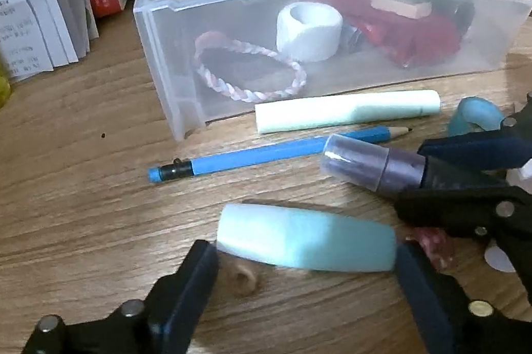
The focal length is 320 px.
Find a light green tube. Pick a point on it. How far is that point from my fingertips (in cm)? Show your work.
Where the fingertips would meet: pixel (306, 247), depth ≈ 13.1 cm
Light green tube: pixel (308, 239), depth ≈ 11.8 cm
Forward = object depth - fingertip depth = 11.8 - 13.1 = -1.3 cm
Right of the fingertips ≈ 0.1 cm
Down from the fingertips ≈ -0.7 cm
Total distance = sqrt(forward^2 + right^2 + down^2) = sqrt((-1.3)^2 + 0.1^2 + (-0.7)^2) = 1.5 cm
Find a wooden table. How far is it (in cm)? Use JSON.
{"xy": [52, 244], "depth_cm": 11.5}
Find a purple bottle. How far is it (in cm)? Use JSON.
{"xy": [375, 164], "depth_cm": 13.5}
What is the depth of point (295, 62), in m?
0.152
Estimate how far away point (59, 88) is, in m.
0.178
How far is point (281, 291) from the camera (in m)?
0.118
